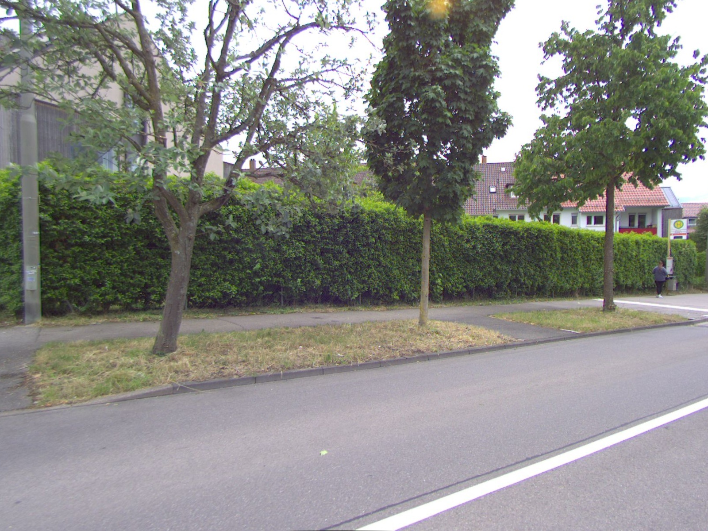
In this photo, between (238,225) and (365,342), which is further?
(238,225)

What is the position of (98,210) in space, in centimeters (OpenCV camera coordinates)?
(-523, -109, 880)

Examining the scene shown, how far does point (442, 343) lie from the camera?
7747 millimetres

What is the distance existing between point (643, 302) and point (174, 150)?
17734mm

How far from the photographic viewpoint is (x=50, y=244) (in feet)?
29.9

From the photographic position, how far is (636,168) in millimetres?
13214

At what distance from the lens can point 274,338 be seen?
23.7 ft

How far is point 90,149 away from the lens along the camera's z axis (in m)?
5.36

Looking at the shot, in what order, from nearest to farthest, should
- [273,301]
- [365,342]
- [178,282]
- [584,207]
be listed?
[178,282]
[365,342]
[273,301]
[584,207]

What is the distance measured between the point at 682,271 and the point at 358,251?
2406 centimetres

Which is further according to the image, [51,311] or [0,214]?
[51,311]

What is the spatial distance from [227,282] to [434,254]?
6.93m

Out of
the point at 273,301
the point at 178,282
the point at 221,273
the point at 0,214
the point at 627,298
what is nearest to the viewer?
the point at 178,282

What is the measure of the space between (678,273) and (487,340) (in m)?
24.4

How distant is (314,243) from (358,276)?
5.66ft

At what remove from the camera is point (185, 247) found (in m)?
5.86

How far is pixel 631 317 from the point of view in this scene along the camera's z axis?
39.7 ft

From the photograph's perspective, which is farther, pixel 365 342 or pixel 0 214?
pixel 0 214

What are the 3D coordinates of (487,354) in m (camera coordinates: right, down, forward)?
(2.31, 1.48, 7.59)

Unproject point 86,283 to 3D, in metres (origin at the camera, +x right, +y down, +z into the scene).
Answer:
(-5.67, 0.36, 9.09)

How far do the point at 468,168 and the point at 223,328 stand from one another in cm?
560

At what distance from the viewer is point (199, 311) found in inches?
386

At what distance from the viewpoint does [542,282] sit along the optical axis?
18.0 metres
